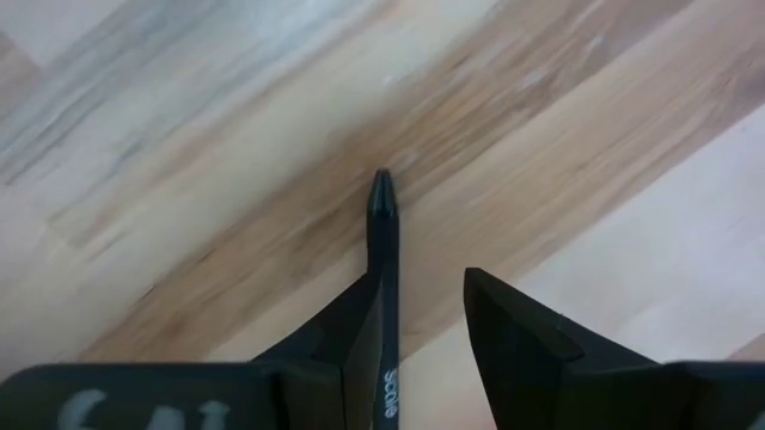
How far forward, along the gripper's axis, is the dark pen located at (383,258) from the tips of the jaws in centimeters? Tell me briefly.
It's 1.1 cm.

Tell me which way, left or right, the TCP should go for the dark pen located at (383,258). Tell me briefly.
Should be left.

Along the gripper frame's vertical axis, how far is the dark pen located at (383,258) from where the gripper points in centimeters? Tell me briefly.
Shift 0.3 cm up to line up.

